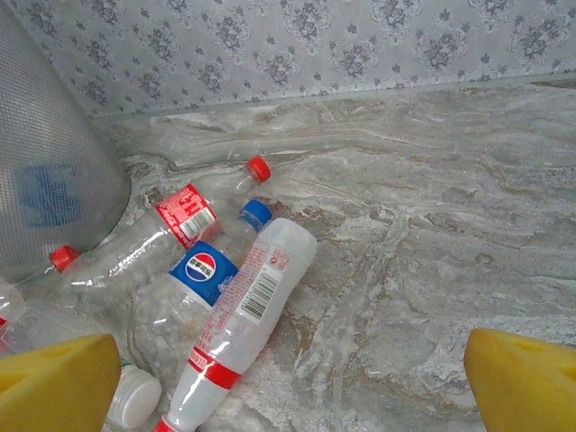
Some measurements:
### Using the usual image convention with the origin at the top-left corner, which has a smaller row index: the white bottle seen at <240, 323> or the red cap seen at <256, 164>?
the red cap

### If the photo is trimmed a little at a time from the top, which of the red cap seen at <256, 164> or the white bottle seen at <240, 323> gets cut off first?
the red cap

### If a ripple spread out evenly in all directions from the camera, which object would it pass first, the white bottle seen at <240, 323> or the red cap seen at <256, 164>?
the white bottle

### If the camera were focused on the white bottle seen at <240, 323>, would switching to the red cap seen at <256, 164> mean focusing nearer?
no

